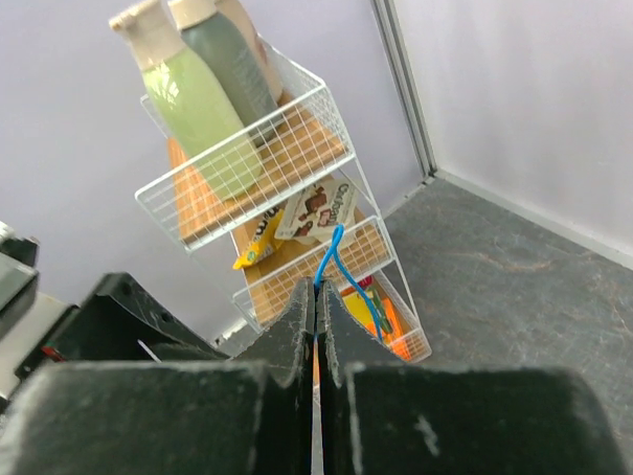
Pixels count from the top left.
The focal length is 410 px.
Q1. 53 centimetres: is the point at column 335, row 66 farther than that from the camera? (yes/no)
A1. yes

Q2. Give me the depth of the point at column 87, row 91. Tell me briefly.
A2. Looks like 61.2 centimetres.

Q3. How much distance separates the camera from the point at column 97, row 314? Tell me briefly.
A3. 25.4 centimetres.

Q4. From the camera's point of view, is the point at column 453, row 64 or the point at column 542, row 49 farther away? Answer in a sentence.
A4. The point at column 453, row 64 sits farther back.

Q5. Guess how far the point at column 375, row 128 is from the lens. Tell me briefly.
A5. Depth: 90.5 centimetres.

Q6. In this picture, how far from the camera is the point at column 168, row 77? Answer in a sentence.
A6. I'd say 34.8 centimetres.

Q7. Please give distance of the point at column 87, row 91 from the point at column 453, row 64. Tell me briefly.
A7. Around 61.2 centimetres, point to point.

